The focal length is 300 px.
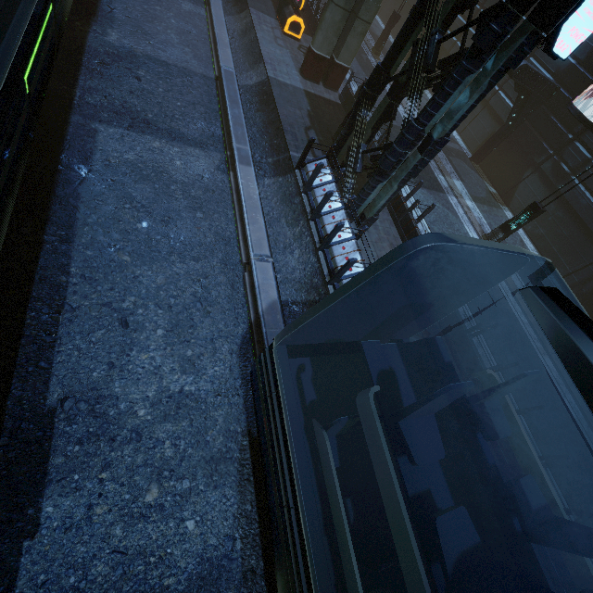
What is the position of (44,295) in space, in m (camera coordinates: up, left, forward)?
(0.03, 5.46, 6.43)

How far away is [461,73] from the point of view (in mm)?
6348

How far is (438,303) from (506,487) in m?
2.23

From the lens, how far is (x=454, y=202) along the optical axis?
1505 centimetres

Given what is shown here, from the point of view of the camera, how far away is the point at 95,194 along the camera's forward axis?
811cm

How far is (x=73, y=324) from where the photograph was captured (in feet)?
20.9

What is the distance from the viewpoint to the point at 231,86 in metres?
12.2

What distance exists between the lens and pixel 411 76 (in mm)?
7461

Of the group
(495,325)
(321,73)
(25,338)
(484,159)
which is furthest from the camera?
(484,159)

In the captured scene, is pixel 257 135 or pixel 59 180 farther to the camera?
pixel 257 135

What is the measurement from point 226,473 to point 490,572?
507 centimetres

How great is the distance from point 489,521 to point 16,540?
6.81 metres

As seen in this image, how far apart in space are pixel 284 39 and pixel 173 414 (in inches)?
759

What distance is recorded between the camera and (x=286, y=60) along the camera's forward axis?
14867 mm

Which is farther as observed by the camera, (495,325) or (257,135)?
(257,135)

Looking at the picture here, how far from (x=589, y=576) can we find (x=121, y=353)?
788cm

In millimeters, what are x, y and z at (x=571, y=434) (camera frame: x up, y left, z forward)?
(-4608, -9200, 9930)

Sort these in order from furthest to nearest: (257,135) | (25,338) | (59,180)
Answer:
(257,135) → (59,180) → (25,338)

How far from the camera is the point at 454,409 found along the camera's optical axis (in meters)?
3.81

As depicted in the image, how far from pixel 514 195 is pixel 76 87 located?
21.7 metres

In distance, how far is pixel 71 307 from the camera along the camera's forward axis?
6.53 meters

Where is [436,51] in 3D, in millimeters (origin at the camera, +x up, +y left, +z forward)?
(5728, -3281, 6930)

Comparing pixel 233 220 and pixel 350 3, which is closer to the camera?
pixel 233 220
